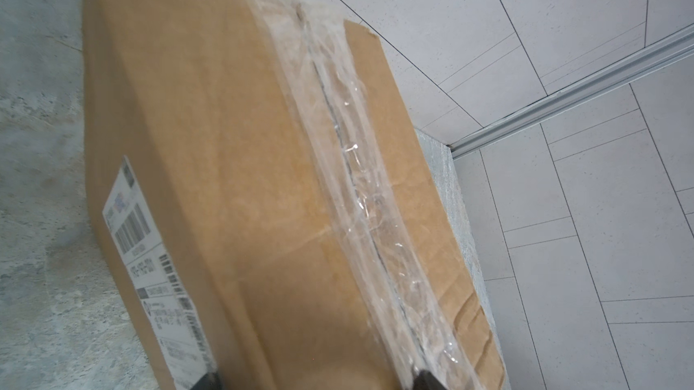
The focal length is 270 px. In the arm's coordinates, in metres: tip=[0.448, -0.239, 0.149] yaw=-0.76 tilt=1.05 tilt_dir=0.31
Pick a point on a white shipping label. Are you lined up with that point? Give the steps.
White shipping label: at (167, 303)
Going straight down, the gripper lands at: (313, 387)
Offset right in the picture ≈ -0.042 m
Offset up in the picture ≈ 0.027 m
Picture right, in the arm's axes = (cos(yaw), sin(yaw)) = (cos(-0.76), sin(-0.76)) = (0.725, -0.689)
Picture up, in the arm's axes = (-sin(yaw), cos(yaw)) = (0.689, 0.725)
Move = offset right × picture right + offset up × picture up = -0.042 × (0.725, -0.689) + 0.027 × (0.689, 0.725) = (-0.012, 0.049) m
Goal = tip + move = (0.448, -0.239) + (-0.012, 0.049) = (0.436, -0.190) m
Distance to move = √((-0.012)² + 0.049²) = 0.050 m
Lined up (within 0.02 m)? 0.050 ≥ 0.02, so no
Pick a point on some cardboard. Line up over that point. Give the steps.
Cardboard: at (186, 107)
Going straight down, the gripper lands at: (313, 387)
Offset right in the picture ≈ -0.058 m
Offset up in the picture ≈ 0.070 m
Picture right, in the arm's axes = (cos(yaw), sin(yaw)) = (cos(-0.76), sin(-0.76)) = (0.725, -0.689)
Picture up, in the arm's axes = (-sin(yaw), cos(yaw)) = (0.689, 0.725)
Move = offset right × picture right + offset up × picture up = -0.058 × (0.725, -0.689) + 0.070 × (0.689, 0.725) = (0.006, 0.091) m
Goal = tip + move = (0.448, -0.239) + (0.006, 0.091) = (0.454, -0.148) m
Distance to move = √(0.006² + 0.091²) = 0.091 m
Lined up before the move (within 0.02 m)? 0.091 ≥ 0.02, so no
